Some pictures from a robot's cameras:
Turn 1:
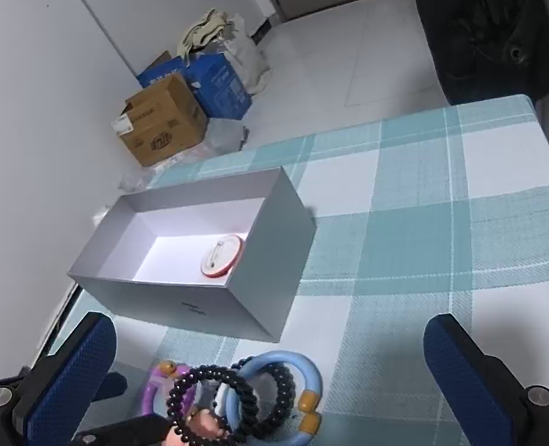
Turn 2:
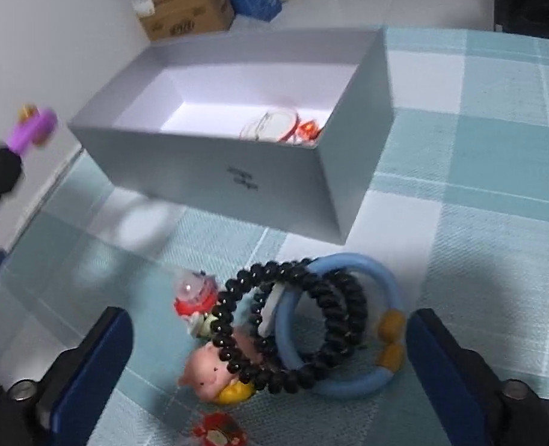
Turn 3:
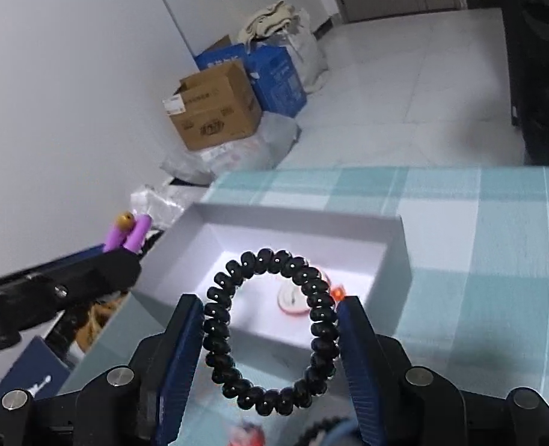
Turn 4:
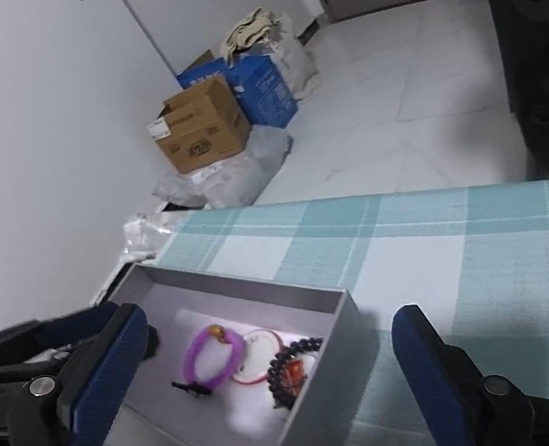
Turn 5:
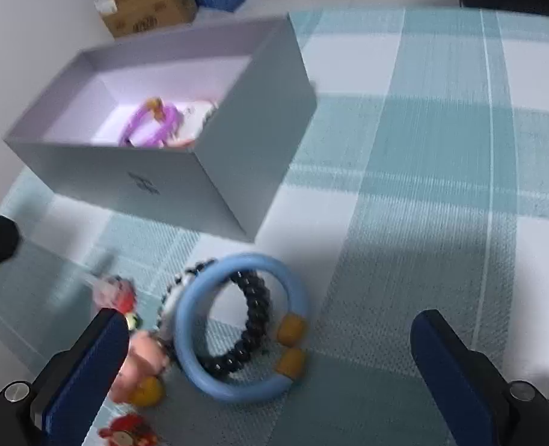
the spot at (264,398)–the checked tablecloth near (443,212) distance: 10.5 cm
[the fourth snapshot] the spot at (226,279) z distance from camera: 21.9 cm
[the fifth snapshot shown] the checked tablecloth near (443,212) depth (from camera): 14.8 cm
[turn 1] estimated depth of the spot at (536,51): 31.8 cm
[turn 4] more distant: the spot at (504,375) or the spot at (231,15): The spot at (231,15)
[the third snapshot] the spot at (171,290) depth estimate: 30.0 cm
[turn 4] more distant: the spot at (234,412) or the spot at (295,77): The spot at (295,77)
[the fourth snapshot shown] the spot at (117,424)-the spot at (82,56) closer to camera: The spot at (117,424)
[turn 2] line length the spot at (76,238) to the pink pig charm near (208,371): 16.1 cm
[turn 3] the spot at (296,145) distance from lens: 131.2 cm
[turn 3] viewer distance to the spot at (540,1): 26.1 cm
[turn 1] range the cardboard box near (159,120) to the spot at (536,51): 109.6 cm
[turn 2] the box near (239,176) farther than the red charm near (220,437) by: 4.5 cm
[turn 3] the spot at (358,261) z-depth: 25.8 cm
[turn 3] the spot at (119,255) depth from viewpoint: 15.2 cm
